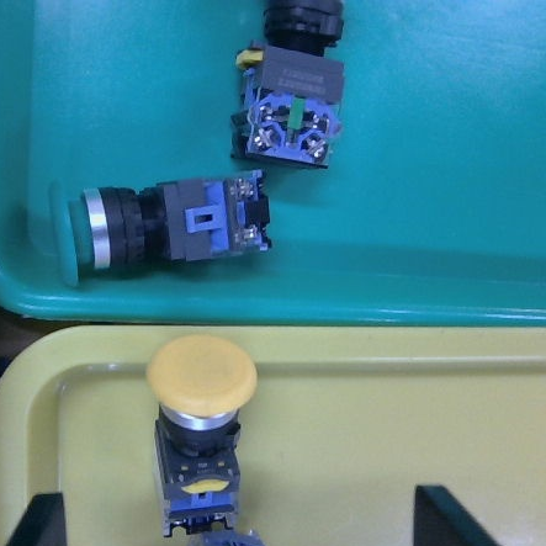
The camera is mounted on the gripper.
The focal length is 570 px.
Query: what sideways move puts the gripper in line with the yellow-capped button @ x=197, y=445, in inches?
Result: left by 0.4 inches
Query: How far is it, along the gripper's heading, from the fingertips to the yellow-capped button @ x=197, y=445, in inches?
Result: about 1.8 inches
